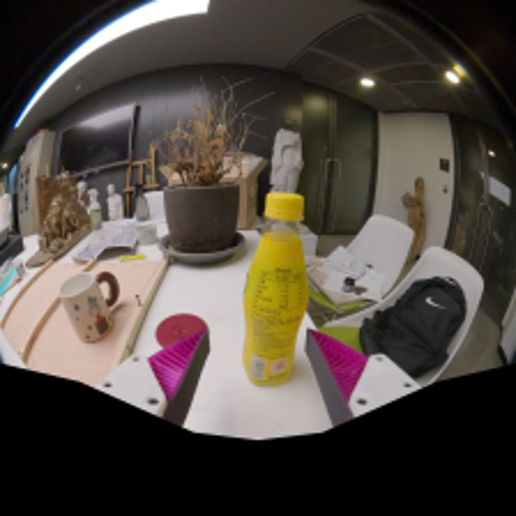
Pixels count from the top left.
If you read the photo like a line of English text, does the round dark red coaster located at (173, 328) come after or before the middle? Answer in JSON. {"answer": "before"}
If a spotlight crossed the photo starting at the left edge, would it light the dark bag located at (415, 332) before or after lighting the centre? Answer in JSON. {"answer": "after"}
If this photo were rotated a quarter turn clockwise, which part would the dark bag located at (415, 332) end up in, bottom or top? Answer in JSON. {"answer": "bottom"}
